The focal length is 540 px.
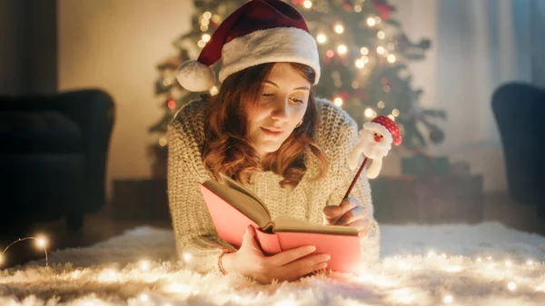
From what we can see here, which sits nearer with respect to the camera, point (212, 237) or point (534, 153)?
point (212, 237)

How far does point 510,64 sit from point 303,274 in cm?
268

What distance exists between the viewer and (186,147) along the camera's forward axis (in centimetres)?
120

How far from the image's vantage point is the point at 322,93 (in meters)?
2.22

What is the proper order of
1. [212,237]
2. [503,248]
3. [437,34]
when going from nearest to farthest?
1. [212,237]
2. [503,248]
3. [437,34]

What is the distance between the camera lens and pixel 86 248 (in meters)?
1.54

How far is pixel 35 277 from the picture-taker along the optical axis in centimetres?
111

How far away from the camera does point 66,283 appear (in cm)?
98

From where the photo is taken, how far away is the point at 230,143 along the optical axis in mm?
1116

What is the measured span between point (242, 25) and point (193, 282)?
51 cm

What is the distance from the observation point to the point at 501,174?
10.4ft

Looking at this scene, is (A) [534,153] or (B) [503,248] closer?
(B) [503,248]

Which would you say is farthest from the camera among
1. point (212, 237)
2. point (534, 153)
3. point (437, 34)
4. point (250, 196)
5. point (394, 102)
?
point (437, 34)

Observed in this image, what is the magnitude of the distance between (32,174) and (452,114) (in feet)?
7.68

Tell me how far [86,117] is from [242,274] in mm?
1363

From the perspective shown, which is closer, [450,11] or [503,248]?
[503,248]

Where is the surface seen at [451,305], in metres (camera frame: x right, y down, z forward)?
(0.28, 0.24, 0.85)

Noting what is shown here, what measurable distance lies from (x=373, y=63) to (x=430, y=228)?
90cm

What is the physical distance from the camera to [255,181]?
1.21 m

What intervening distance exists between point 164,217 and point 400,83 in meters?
1.23

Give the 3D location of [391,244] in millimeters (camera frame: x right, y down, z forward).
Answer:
(342, 264, 1553)

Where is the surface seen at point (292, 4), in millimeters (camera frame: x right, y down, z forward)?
(86, -655, 2367)

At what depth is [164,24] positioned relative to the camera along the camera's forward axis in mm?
3297
